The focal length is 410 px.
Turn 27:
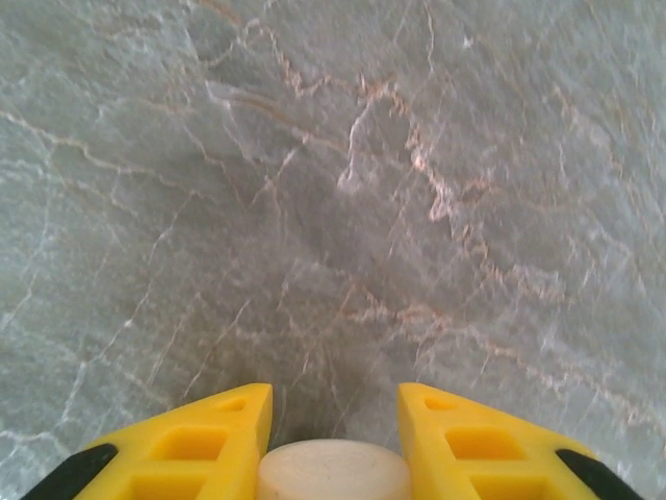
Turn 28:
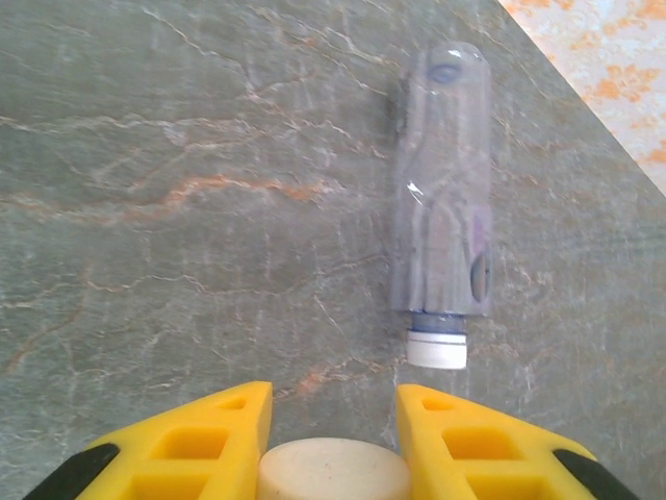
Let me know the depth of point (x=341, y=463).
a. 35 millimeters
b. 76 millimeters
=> b.
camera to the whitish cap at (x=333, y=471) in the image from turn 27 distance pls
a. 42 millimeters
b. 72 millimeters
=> b.
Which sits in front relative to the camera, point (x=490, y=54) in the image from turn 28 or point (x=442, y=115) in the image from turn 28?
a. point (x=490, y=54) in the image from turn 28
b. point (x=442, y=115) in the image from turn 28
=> b.
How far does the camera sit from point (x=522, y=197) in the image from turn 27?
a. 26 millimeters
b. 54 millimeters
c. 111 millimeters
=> c.
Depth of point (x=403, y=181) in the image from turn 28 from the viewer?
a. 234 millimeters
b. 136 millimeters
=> a.
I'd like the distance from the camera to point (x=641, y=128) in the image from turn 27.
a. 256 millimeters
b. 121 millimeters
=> b.
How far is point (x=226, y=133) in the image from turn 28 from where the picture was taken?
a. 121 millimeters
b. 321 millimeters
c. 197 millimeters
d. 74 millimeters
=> c.
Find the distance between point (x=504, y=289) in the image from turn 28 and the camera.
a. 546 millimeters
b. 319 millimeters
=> b.
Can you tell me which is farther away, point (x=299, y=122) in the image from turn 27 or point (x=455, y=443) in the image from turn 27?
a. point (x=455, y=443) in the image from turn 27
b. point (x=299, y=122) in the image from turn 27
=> b.
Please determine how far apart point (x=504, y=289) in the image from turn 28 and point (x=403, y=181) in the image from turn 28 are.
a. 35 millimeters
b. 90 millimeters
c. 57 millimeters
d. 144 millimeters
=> d.
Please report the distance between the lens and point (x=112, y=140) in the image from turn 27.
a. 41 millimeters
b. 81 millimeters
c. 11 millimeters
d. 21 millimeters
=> b.
